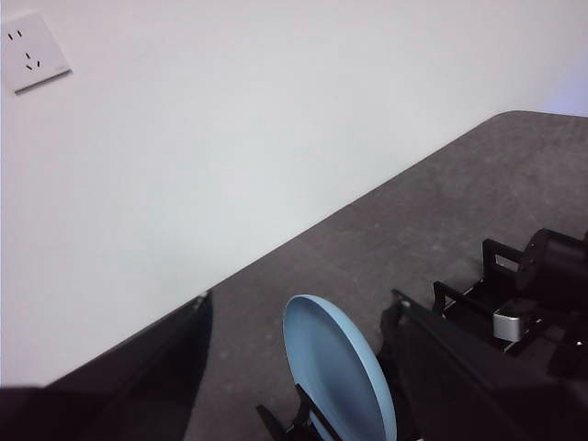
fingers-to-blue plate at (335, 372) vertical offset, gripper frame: down: 26.7 cm
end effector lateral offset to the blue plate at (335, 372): right: 4.1 cm
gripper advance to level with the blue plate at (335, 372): 28.3 cm
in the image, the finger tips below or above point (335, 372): above
